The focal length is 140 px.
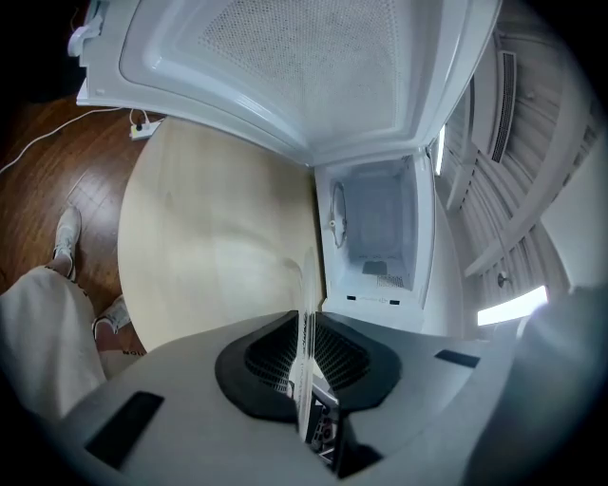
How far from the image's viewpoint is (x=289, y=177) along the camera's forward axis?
0.255 metres

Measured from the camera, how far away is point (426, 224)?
22.4cm

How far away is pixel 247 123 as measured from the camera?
0.417 ft

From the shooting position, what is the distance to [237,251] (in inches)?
6.51

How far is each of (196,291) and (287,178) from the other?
0.226 metres

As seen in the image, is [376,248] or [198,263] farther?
[376,248]

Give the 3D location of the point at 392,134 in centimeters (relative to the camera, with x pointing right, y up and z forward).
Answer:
(13.4, 16.5, 16.7)

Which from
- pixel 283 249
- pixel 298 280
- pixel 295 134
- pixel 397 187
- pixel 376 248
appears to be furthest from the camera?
pixel 376 248

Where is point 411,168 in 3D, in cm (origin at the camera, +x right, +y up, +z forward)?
(20.9, 14.5, 22.3)

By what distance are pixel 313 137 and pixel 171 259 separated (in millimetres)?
236

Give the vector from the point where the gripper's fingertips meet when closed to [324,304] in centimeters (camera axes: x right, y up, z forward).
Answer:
(4.3, -10.6, 24.2)

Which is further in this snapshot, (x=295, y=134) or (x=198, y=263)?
(x=295, y=134)

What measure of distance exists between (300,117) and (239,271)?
0.670 ft

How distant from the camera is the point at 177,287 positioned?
0.104m

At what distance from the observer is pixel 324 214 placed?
1.049 ft

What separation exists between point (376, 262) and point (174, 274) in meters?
0.507

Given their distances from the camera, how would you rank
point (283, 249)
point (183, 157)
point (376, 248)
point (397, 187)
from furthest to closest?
point (376, 248) > point (397, 187) > point (283, 249) > point (183, 157)

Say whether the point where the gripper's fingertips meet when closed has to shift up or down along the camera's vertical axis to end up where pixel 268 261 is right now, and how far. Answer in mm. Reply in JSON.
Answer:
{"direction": "up", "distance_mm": 25}

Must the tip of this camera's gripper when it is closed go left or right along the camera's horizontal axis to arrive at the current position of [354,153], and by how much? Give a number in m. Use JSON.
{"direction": "right", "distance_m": 0.086}

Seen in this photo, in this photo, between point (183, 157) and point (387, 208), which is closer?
point (183, 157)

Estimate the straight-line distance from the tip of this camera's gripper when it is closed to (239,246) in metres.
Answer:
0.116

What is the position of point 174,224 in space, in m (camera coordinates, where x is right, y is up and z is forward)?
(-0.118, 0.016, 0.103)

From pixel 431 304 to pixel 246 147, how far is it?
0.454m

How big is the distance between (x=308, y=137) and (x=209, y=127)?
0.135m

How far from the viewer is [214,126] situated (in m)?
0.116

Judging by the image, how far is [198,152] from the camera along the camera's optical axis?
115 millimetres

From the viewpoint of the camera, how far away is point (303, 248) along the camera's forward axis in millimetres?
303
